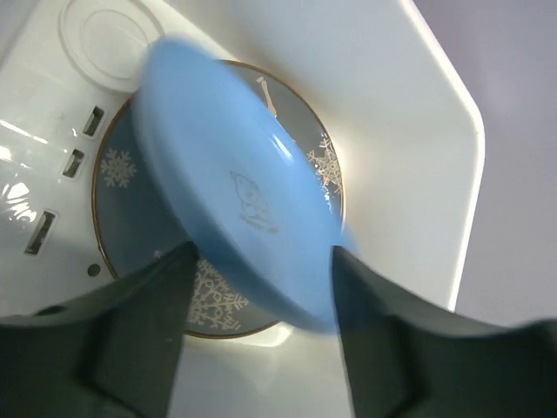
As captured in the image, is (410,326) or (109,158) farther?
(109,158)

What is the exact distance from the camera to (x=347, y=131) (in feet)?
1.18

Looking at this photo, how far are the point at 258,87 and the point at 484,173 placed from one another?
0.841ft

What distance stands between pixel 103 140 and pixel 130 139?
0.02m

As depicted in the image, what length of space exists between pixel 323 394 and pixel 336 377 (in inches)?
1.00

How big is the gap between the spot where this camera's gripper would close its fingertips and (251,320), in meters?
0.15

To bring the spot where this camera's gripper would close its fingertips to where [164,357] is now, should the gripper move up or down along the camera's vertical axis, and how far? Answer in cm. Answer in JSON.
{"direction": "down", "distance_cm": 2.9}

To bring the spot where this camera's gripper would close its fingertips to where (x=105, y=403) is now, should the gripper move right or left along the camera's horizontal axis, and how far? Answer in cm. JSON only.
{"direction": "left", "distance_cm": 3.3}

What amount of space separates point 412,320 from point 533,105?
298 mm

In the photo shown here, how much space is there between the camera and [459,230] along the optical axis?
11.43 inches

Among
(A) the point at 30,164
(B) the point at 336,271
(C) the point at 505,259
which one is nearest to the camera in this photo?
(B) the point at 336,271

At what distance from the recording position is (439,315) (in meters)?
0.07

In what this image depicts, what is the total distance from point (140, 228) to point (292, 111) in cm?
16.3

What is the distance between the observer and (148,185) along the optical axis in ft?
0.76

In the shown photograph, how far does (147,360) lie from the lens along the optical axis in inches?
3.70

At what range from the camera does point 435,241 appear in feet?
0.98

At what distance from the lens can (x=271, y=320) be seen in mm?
290

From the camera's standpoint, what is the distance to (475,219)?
423 millimetres

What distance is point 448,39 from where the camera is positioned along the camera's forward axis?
0.886ft

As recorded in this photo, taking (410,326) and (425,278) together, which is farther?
(425,278)

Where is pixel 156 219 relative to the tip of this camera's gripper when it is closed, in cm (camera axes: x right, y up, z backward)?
(-7.8, 1.2, -8.8)

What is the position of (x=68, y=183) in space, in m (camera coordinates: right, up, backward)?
(-0.137, 0.018, -0.222)

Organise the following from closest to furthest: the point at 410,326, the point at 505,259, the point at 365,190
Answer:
the point at 410,326, the point at 365,190, the point at 505,259

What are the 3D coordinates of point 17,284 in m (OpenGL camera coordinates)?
(-0.160, -0.045, -0.207)

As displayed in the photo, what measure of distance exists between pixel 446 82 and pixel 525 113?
0.09m

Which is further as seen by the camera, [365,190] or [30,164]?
[365,190]

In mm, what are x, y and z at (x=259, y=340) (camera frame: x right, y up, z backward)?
(-18, -130, -344)
